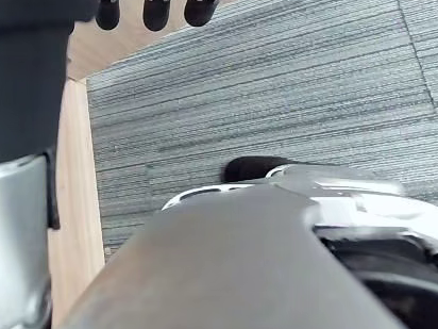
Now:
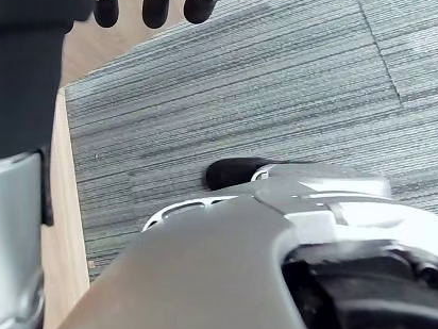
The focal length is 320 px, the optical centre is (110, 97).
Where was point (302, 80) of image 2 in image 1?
[331, 79]
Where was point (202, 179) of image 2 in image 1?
[220, 175]
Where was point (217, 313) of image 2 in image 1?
out of view
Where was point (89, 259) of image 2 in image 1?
[106, 245]
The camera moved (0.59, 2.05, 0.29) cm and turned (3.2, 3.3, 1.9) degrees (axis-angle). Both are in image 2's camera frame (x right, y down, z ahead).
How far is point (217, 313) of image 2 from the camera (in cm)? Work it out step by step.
Match in image 1: out of view, so can't triangulate
Depth by eye: about 6.6 cm
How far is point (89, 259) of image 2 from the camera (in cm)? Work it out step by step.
Match in image 1: (106, 245)
Lens distortion: small
Without the rotation = (106, 245) rotated by (-3.2, -3.3, -1.9) degrees = (93, 268)
Shift in y = 268 - 259 = 9 px, too small to triangulate
Depth by eye: about 63.8 cm
